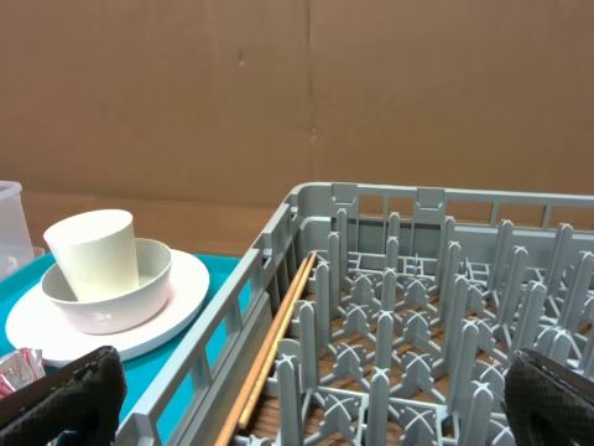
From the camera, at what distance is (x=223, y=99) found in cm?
61.5

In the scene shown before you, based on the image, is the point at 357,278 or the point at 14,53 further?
the point at 14,53

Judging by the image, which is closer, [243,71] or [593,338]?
[593,338]

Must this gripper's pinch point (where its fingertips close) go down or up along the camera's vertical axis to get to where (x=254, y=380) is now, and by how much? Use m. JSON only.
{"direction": "down", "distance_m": 0.080}

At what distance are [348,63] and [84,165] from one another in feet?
1.702

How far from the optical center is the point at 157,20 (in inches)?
23.34

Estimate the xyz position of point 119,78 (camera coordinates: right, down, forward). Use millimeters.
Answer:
(-285, -232, 653)

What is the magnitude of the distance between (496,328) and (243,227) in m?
0.374

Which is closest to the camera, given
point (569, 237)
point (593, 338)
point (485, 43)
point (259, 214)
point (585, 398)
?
point (585, 398)

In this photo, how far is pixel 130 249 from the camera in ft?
1.323

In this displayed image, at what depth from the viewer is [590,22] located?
0.444m

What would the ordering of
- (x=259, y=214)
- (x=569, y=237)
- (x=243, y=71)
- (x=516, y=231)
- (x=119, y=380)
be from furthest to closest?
1. (x=259, y=214)
2. (x=243, y=71)
3. (x=516, y=231)
4. (x=569, y=237)
5. (x=119, y=380)

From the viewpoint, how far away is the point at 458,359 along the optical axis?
26.6 centimetres

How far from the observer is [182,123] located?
2.145ft

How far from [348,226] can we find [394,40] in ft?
0.826

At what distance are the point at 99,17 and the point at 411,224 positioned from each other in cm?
55.9

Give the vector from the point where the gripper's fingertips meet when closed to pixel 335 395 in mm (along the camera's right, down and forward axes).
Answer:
(25, 92, 198)

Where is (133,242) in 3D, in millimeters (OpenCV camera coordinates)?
(-164, 19, 409)

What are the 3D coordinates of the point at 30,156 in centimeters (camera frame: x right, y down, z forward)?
(-51.1, -12.7, 78.6)

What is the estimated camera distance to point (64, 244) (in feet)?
1.191

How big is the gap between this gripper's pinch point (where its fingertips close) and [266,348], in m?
0.241

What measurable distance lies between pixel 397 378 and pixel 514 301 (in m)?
0.125

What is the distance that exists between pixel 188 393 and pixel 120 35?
55.0 centimetres

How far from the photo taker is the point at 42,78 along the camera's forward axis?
2.291 ft

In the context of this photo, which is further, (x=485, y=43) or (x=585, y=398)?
(x=485, y=43)

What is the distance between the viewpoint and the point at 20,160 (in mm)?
799

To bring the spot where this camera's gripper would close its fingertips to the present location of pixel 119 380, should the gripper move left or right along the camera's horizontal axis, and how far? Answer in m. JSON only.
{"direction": "left", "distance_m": 0.046}
